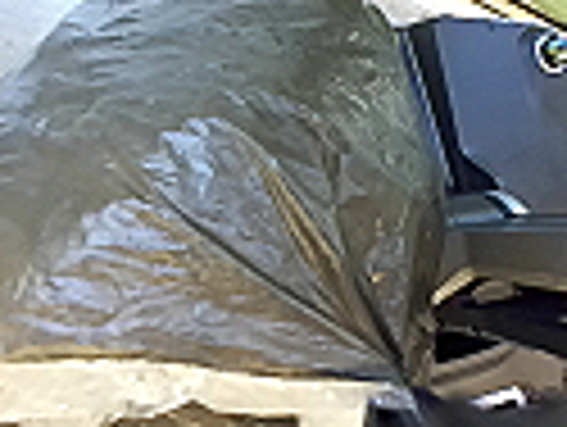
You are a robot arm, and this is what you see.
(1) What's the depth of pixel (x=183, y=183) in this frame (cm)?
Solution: It's about 14.3 cm away.
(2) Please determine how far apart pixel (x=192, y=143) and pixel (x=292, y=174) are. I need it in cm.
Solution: It's about 3.7 cm.
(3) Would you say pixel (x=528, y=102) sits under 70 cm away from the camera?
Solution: yes
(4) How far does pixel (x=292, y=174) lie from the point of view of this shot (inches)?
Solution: About 5.8 in.
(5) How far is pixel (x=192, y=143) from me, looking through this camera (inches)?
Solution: Maybe 5.9 in.
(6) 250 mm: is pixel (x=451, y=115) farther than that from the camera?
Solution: yes
